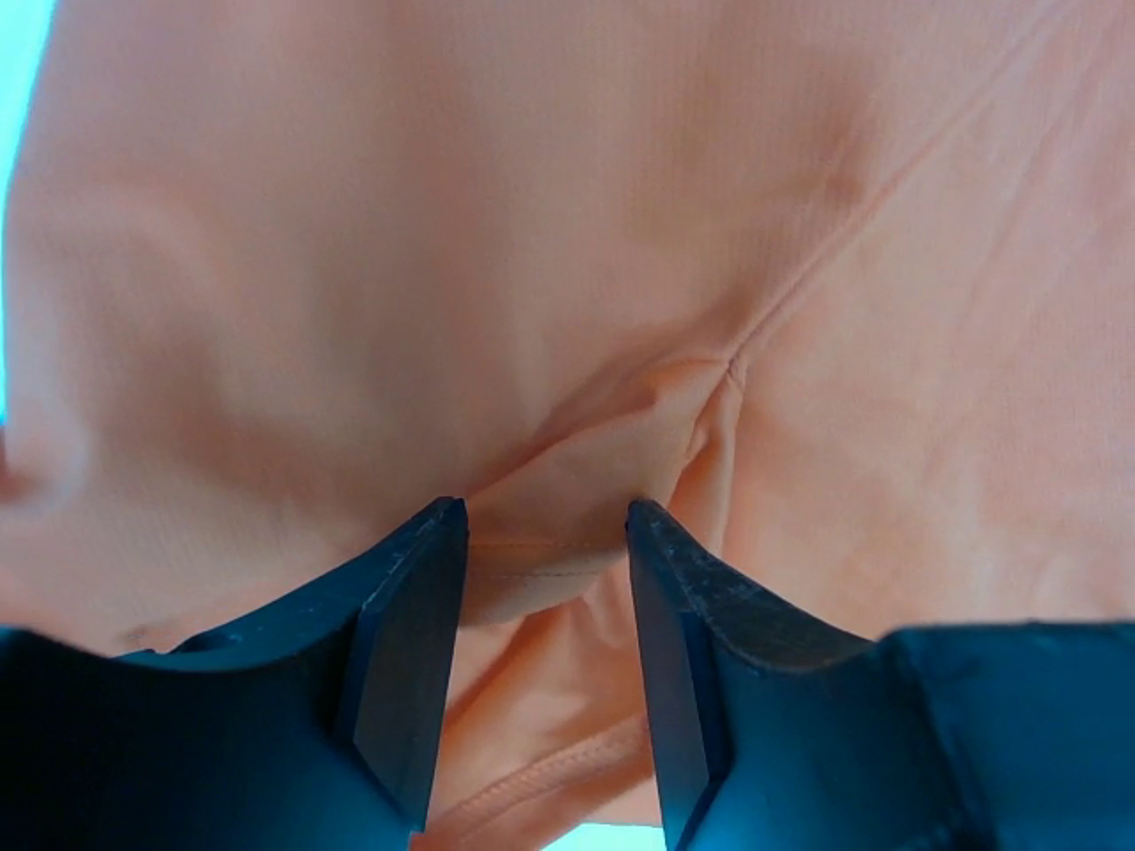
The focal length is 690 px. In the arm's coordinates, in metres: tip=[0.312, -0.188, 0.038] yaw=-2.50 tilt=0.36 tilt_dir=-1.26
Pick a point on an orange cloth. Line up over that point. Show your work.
Orange cloth: pixel (770, 266)
Going straight down, the gripper lands at: (543, 490)
Offset right in the image: about 0.050 m
Offset up in the image: about 0.046 m
Image right, in the arm's axes = (cos(yaw), sin(yaw)) = (cos(-2.50), sin(-2.50)) = (-0.801, -0.598)
Image up, in the arm's axes = (-sin(yaw), cos(yaw)) = (0.598, -0.801)
Move = offset right * image right + offset up * image up = 0.050 * (-0.801, -0.598) + 0.046 * (0.598, -0.801) = (-0.013, -0.067) m
Target = tip + move = (0.312, -0.188) + (-0.013, -0.067) = (0.299, -0.255) m
Length of the move = sqrt((-0.013)^2 + (-0.067)^2) = 0.068 m
Lined up to begin with (within 0.02 m)? 0.068 >= 0.02, so no
